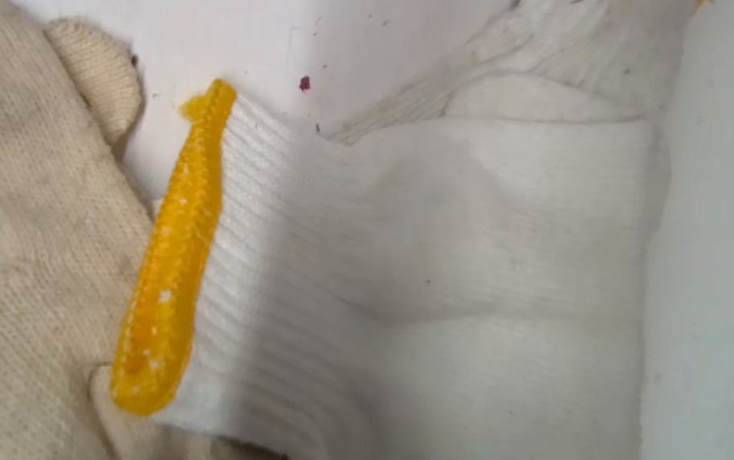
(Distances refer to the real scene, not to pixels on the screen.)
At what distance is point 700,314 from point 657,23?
0.403 ft

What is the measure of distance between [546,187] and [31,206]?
0.13 meters

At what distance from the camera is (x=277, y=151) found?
13.2 cm

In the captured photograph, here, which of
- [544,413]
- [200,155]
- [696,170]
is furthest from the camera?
[696,170]

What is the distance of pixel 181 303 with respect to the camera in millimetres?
109

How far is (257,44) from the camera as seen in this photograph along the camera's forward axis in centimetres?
14.2

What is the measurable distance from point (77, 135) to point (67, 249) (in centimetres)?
2.3

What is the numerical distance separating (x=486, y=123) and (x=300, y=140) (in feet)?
0.18

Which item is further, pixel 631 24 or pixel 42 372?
pixel 631 24

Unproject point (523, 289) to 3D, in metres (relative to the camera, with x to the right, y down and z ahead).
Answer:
(0.041, 0.014, 0.157)

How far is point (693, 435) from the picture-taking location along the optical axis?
0.820 feet

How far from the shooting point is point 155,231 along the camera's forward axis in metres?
0.11

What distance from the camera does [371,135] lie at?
15.2 cm

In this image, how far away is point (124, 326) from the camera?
4.19 inches

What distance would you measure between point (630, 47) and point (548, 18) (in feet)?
0.08

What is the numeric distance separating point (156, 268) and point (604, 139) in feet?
0.42

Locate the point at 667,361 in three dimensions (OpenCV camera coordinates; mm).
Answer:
(115, 46, 237)

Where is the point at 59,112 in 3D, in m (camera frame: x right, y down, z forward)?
(-0.066, -0.023, 0.106)

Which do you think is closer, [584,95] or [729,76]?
[584,95]

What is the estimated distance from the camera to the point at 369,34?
6.18 inches

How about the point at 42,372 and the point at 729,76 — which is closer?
the point at 42,372

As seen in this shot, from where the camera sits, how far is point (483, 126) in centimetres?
16.0

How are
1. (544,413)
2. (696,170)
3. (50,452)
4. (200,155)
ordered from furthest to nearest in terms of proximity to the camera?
(696,170), (544,413), (200,155), (50,452)
